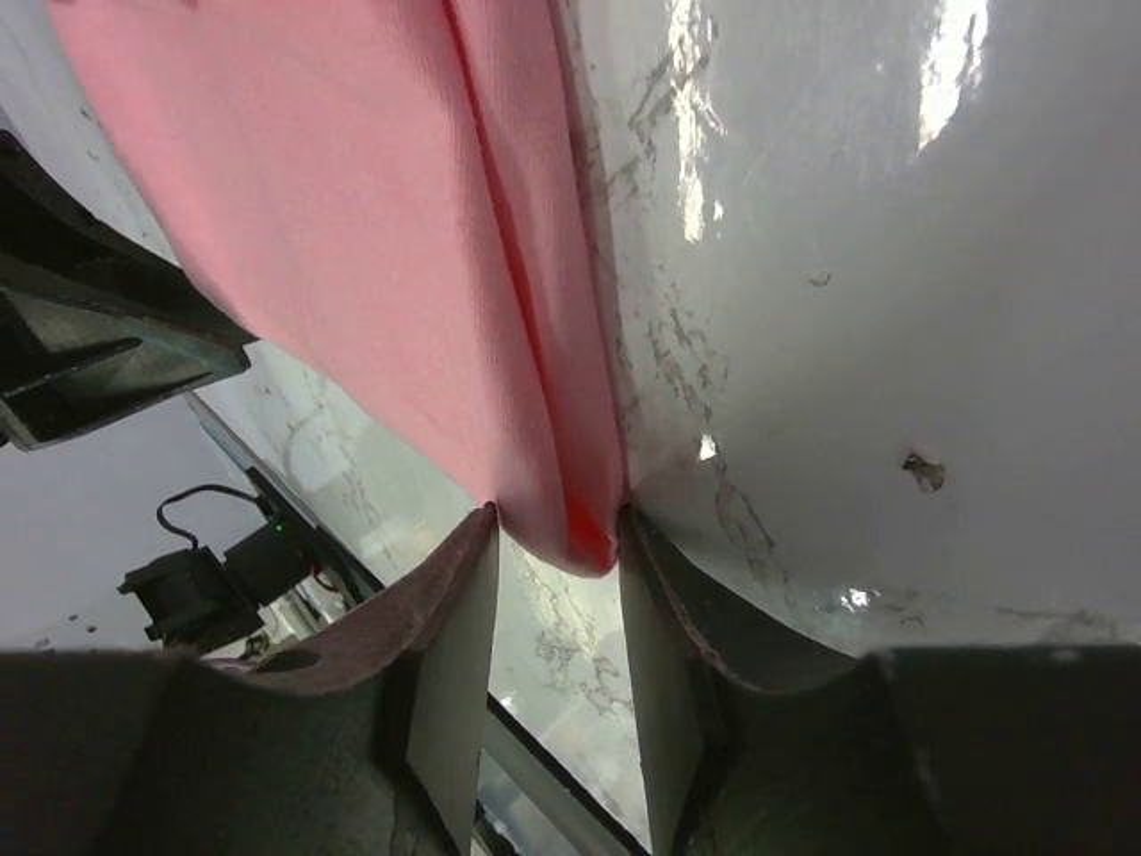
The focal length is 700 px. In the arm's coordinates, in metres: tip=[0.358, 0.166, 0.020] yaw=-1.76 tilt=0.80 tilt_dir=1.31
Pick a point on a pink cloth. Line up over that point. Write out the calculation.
Pink cloth: at (350, 164)
Spot straight below the gripper: (558, 526)
Gap right in the picture ≈ -0.053 m
Gap up in the picture ≈ 0.063 m
Picture right, in the arm's axes = (cos(yaw), sin(yaw)) = (cos(-1.76), sin(-1.76)) = (-0.188, -0.982)
Picture up, in the arm's axes = (-sin(yaw), cos(yaw)) = (0.982, -0.188)
Move = gap right × picture right + gap up × picture up = -0.053 × (-0.188, -0.982) + 0.063 × (0.982, -0.188) = (0.072, 0.040) m
Target = tip + move = (0.358, 0.166) + (0.072, 0.040) = (0.430, 0.206) m
Distance to move = √(0.072² + 0.040²) = 0.082 m
Lined up before the move (within 0.02 m)? 0.082 ≥ 0.02, so no
